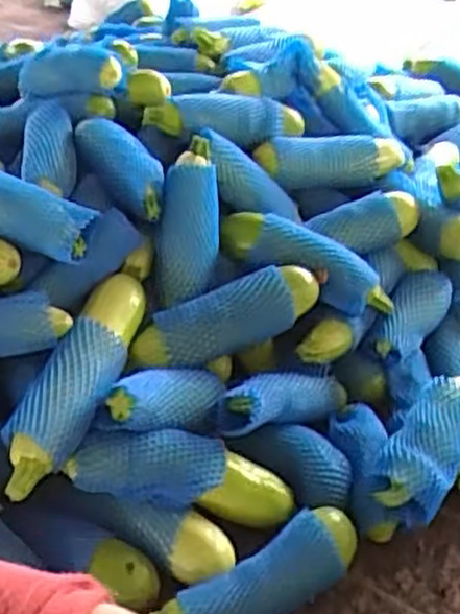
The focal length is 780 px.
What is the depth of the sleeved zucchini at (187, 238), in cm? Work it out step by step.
Edge pixels: (190, 150), (184, 301)
Physical size ≈ 18.7 cm
Apparent size = sqrt((190 - 184)^2 + (301 - 150)^2) = 151 px
Depth = focal length * physical size / apparent size = 780 * 18.7 / 151 = 96.6 cm
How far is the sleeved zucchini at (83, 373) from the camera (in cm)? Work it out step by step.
Edge pixels: (139, 280), (6, 496)
Physical size ≈ 27.9 cm
Apparent size = sqrt((139 - 6)^2 + (496 - 280)^2) = 254 px
Depth = focal length * physical size / apparent size = 780 * 27.9 / 254 = 85.7 cm
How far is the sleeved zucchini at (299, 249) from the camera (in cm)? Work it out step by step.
Edge pixels: (222, 220), (394, 306)
Physical size ≈ 24.5 cm
Apparent size = sqrt((394 - 222)^2 + (306 - 220)^2) = 192 px
Depth = focal length * physical size / apparent size = 780 * 24.5 / 192 = 99.5 cm
